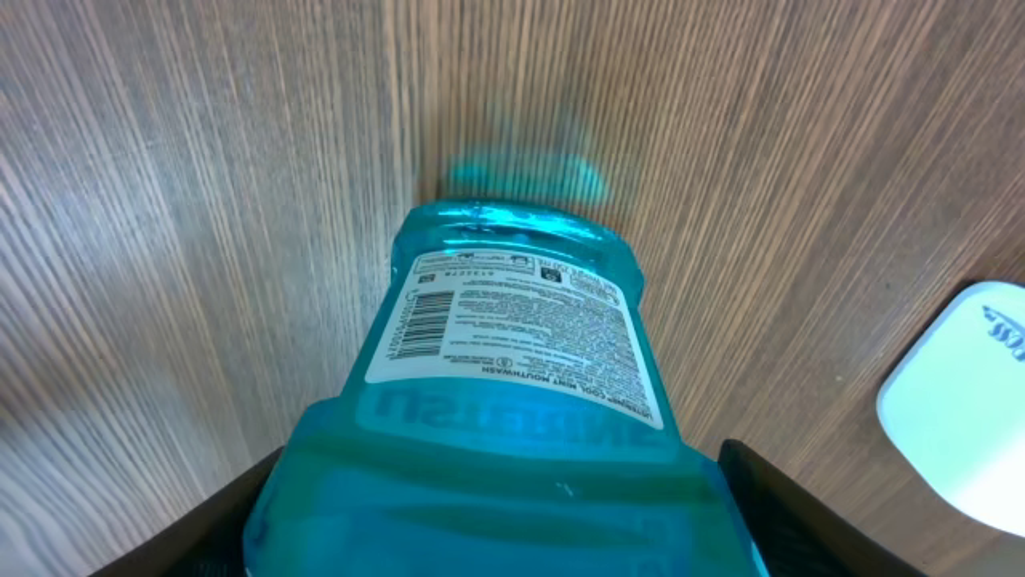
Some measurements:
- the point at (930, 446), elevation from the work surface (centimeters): 3.7
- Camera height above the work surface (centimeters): 15.9
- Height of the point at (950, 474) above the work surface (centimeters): 4.9
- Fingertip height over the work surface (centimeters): 10.6
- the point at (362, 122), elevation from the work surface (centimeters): 0.0
